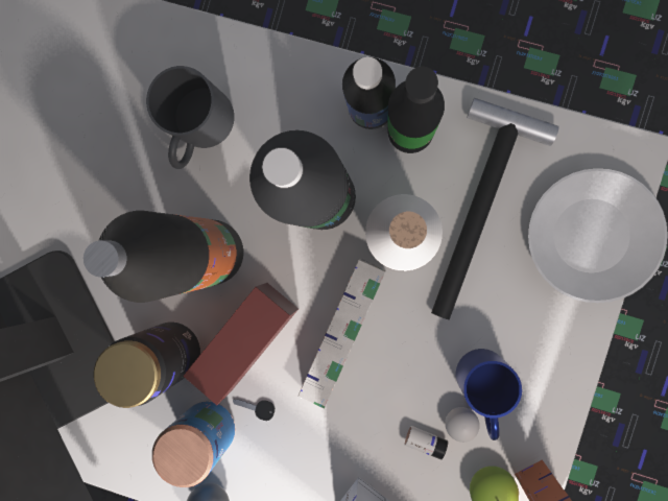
how much deeper in the frame is the spot at pixel [224, 414] than the bottle near [415, 111]
(Unit: centimetres) -> 18.8 cm.
Camera distance of the hammer near [486, 190] (centimetres)? -> 73.8 cm.
What's the distance to the mug near [187, 110] from the camera position (centimetres)? -> 79.2 cm.
Straight-line distance, the bottle near [415, 111] to the hammer near [486, 190] (centimetres)? -> 19.7 cm.
Guess how far the spot at pixel [64, 41] is from the lens. (Unit: centimetres) -> 80.9 cm.
Compare the depth of the spot at pixel [543, 74] and the spot at pixel [332, 378]. Which is farther? -> The spot at pixel [543, 74].
From this vantage point, how far off is the spot at pixel [291, 350] (centimetres)? -> 78.8 cm.
How far is the spot at pixel [454, 423] from where the picture was taken (centimetres)? -> 73.3 cm.
